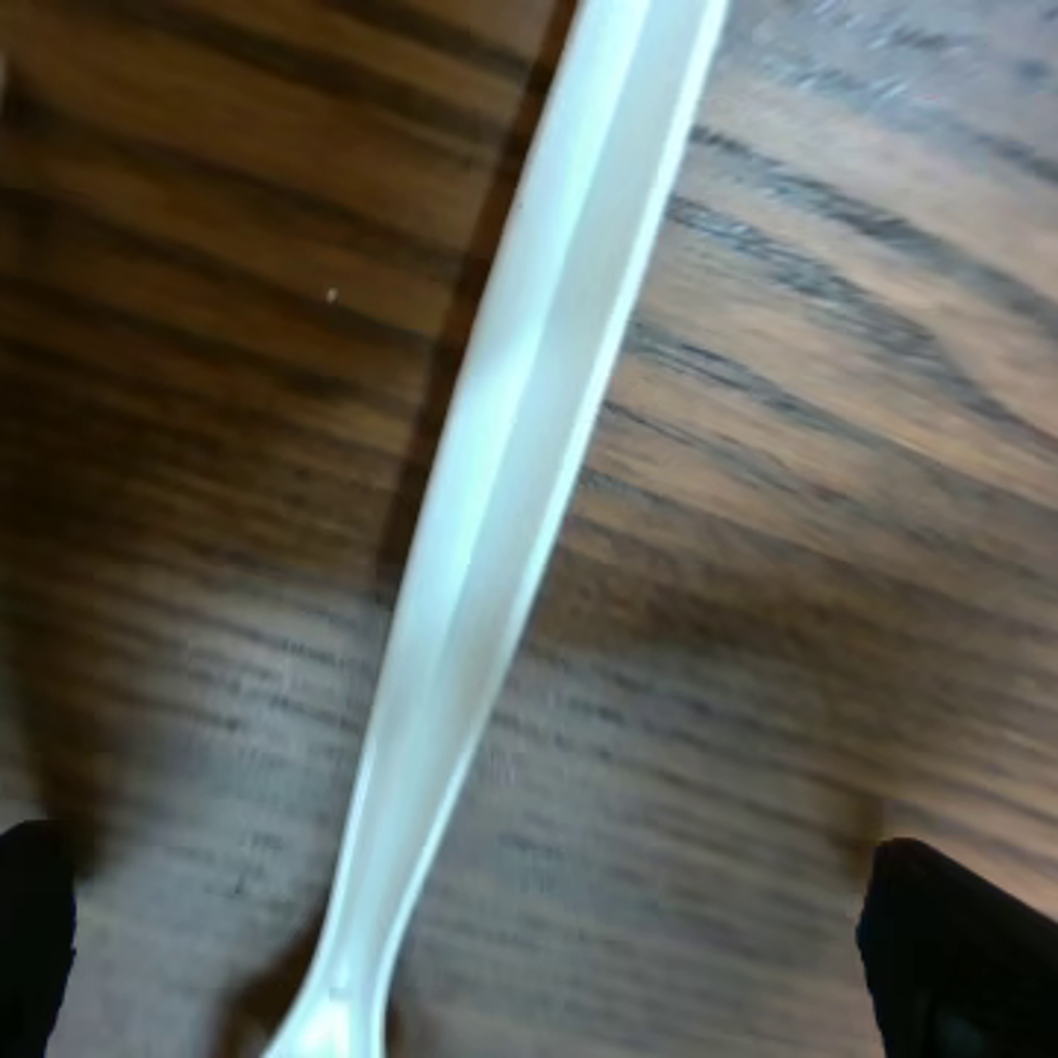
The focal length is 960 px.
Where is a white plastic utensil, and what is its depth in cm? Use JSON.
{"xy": [636, 57], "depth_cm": 6.7}
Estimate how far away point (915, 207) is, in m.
0.072
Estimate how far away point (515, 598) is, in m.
0.085
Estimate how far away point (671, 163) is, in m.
0.070
